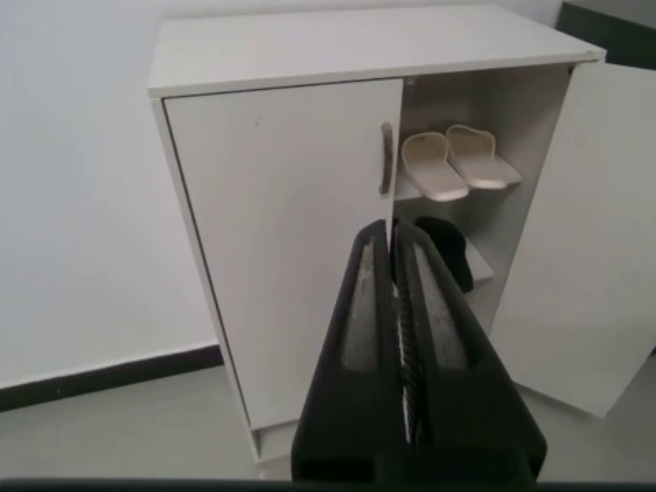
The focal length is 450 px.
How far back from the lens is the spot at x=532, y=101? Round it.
23 in

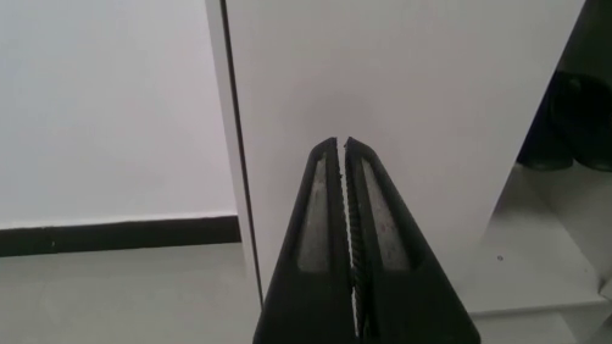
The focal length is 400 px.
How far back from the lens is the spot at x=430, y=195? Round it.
13 in

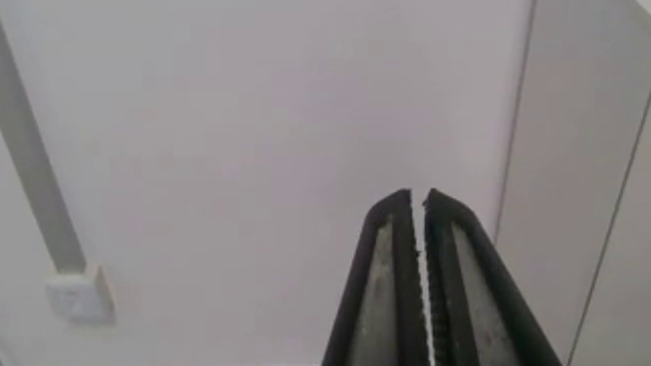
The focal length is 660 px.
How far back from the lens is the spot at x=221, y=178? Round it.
30 in

